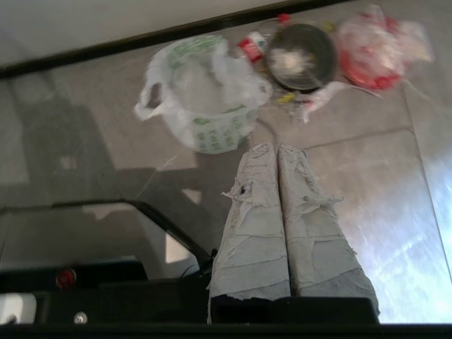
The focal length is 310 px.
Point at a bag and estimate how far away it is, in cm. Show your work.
Pixel: (215, 92)
Endpoints: (176, 137), (227, 52)
Size in the image = √((227 − 176)² + (137 − 52)²) = 99 px
Actual size ≈ 21.0 cm
Distance = focal length × actual size ÷ size in the image = 310 × 21.0 ÷ 99 = 65.8 cm
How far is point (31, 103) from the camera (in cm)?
80.9
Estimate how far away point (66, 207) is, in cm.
52.7
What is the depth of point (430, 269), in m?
0.743
